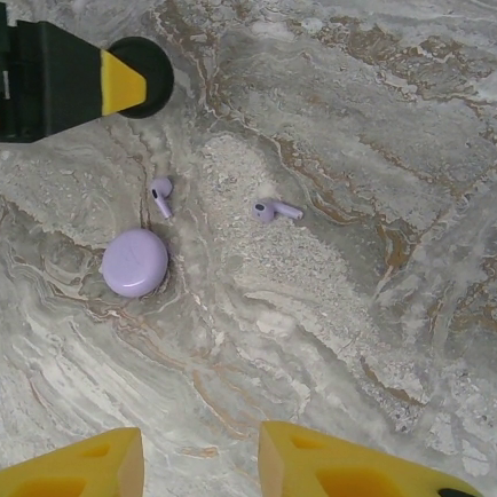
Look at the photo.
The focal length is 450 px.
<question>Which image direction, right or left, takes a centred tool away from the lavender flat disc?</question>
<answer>Right</answer>
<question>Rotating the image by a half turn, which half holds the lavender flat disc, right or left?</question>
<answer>Right</answer>
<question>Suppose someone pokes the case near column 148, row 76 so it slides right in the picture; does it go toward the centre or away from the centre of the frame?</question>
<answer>Toward the centre</answer>
